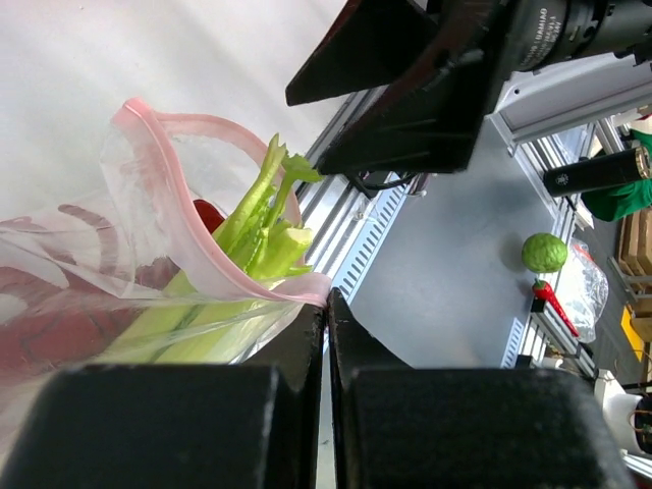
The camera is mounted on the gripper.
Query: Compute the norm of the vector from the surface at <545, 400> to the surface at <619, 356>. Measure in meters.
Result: 3.920 m
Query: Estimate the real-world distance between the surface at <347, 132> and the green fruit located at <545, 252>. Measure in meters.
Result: 0.634 m
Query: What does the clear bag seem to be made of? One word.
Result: Plastic
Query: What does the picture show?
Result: A close-up from a robot gripper shows its black jaws at the edge of a clear bag holding green stalks, with a grey work surface and other items beyond.
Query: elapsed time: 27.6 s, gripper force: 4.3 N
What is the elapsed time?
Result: The elapsed time is 27.6 s.
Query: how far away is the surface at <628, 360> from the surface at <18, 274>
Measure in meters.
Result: 4.052 m
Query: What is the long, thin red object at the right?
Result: It looks like a red chili pepper.
